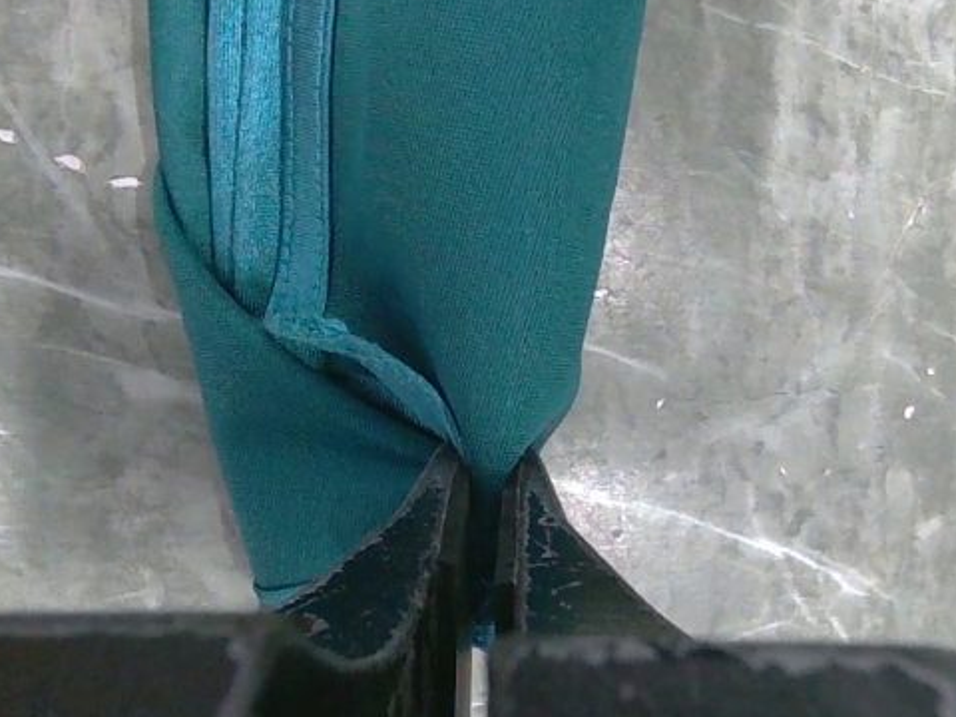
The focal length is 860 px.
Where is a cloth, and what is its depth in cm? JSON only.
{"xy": [397, 10], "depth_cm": 13.1}
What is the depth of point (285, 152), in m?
0.140
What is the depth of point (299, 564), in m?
0.153
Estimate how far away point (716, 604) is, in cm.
20.8
